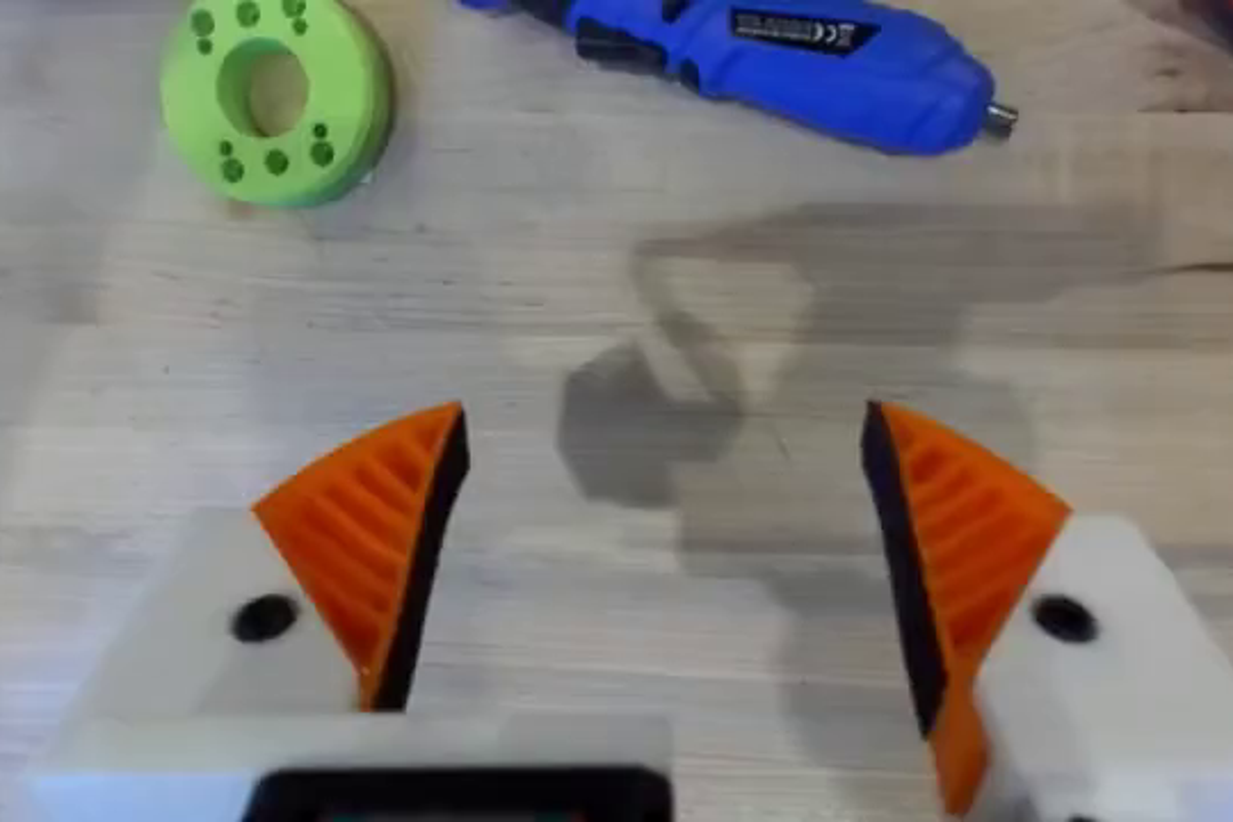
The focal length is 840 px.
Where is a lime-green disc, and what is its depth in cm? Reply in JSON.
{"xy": [295, 167], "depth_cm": 33.0}
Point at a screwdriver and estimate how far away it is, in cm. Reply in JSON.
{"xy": [843, 65], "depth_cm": 28.9}
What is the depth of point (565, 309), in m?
0.348
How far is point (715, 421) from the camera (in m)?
0.348
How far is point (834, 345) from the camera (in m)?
0.340
